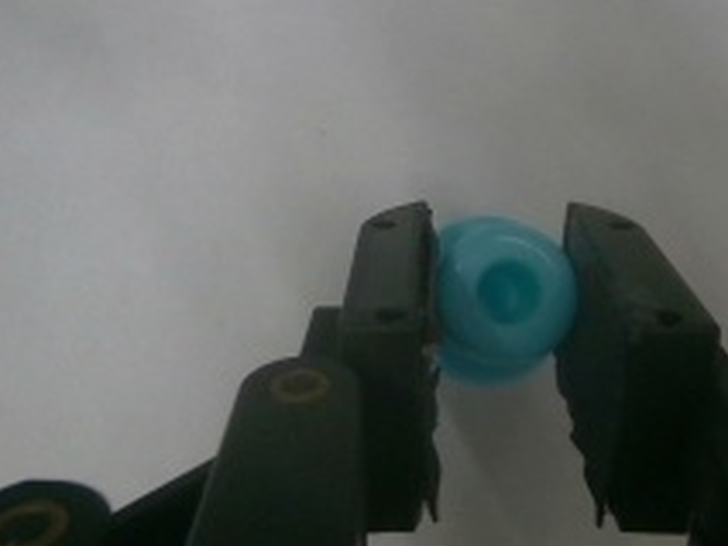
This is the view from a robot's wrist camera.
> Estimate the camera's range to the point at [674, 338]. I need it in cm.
7.0
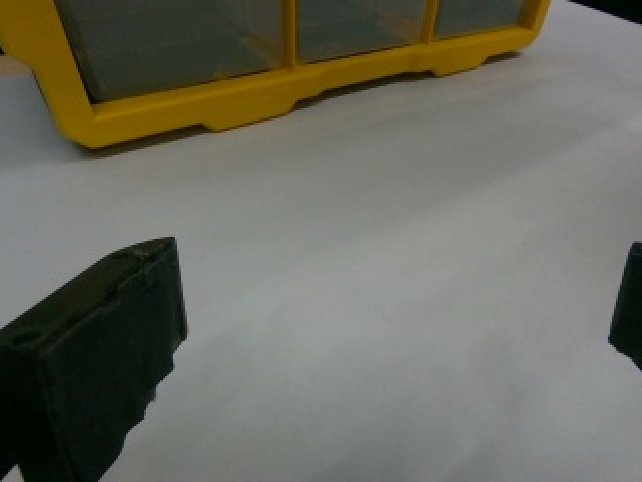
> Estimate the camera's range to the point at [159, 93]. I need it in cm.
24.9
